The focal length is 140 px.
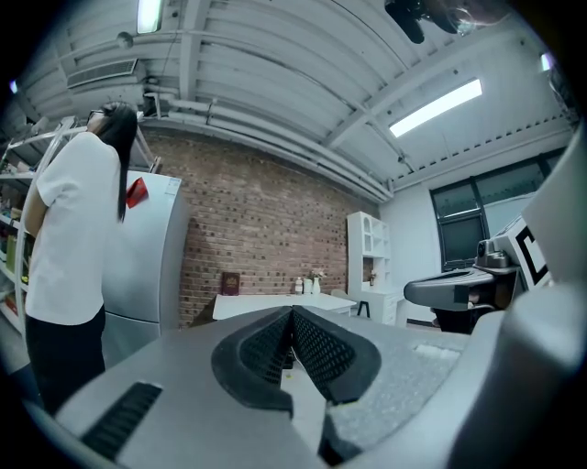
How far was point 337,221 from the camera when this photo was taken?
2.110 meters

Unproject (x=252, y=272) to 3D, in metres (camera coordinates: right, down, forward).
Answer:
(-0.423, 0.381, 1.377)

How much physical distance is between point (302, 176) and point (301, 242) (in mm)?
958

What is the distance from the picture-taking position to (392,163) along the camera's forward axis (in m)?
2.061

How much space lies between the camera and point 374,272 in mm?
2191

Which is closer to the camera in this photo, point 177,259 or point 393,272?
point 177,259

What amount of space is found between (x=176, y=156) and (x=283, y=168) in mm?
1315

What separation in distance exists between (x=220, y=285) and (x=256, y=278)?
0.365 meters

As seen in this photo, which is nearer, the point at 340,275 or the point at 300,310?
the point at 300,310

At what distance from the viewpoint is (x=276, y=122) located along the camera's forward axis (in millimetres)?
1551

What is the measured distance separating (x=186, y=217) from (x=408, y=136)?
292.2 centimetres

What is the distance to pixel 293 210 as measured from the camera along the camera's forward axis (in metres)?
1.731

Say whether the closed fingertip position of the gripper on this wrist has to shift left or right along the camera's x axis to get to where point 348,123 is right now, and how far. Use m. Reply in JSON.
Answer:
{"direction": "right", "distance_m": 0.677}

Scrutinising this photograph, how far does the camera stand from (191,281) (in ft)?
3.540

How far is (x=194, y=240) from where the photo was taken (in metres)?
1.152

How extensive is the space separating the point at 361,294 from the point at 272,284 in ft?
3.924

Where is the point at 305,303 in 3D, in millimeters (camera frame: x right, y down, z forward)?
(111, 619, 1184)

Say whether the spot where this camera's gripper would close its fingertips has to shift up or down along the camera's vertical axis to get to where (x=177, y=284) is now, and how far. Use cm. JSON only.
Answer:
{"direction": "down", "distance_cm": 34.8}

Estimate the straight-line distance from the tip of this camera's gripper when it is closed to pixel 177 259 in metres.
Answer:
1.202

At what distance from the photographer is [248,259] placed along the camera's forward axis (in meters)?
1.378

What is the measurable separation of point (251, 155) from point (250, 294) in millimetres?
1640

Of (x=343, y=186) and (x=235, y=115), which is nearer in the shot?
(x=235, y=115)

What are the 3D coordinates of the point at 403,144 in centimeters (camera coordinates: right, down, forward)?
(169.3, -142.1, 158.4)

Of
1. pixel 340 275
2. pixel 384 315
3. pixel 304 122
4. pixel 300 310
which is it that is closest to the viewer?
pixel 300 310

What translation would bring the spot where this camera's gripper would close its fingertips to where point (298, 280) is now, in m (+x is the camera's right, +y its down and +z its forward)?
(0.047, 0.457, 1.412)

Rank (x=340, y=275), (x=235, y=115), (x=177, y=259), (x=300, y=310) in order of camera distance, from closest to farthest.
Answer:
(x=300, y=310)
(x=177, y=259)
(x=235, y=115)
(x=340, y=275)

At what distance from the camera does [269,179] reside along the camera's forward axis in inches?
64.28
